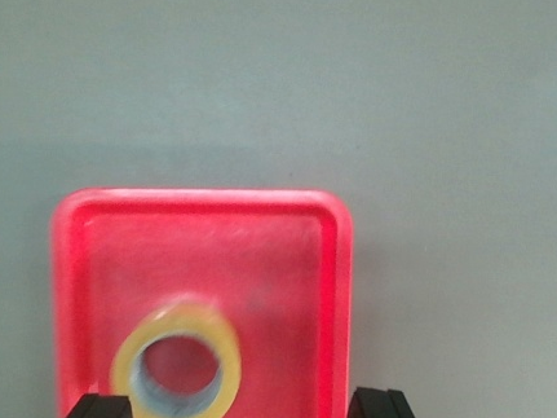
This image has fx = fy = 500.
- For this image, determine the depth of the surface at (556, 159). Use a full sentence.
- The camera sees the surface at (556, 159) at a depth of 49.4 centimeters.
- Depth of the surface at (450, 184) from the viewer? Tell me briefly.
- The camera depth at the surface at (450, 184) is 48.7 centimeters.
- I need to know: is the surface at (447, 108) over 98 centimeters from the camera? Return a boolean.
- False
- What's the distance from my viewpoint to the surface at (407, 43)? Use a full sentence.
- Along the camera's viewing axis, the surface at (407, 43) is 47.7 centimeters out.
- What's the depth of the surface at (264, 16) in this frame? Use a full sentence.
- The distance between the camera and the surface at (264, 16) comes out to 46.5 centimeters.
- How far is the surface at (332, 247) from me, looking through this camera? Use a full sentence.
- In camera coordinates, the surface at (332, 247) has a depth of 46.2 centimeters.
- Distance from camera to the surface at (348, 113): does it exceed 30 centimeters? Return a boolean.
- True
